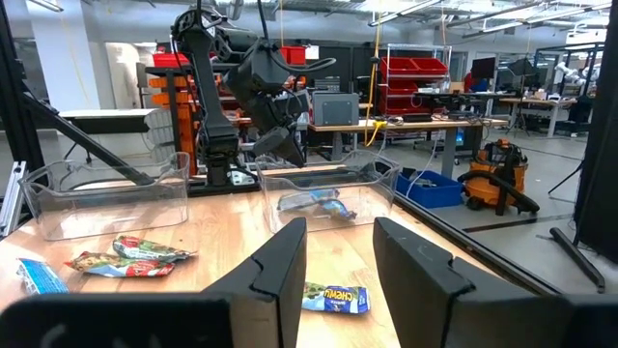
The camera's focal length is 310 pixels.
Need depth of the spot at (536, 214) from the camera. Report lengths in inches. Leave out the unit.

109.0

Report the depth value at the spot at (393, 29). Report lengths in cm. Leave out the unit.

521.5

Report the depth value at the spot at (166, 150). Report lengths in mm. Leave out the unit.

2991

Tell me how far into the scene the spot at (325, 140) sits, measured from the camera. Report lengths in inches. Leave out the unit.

113.8

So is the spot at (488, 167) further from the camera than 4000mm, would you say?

nope

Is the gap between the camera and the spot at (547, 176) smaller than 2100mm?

nope

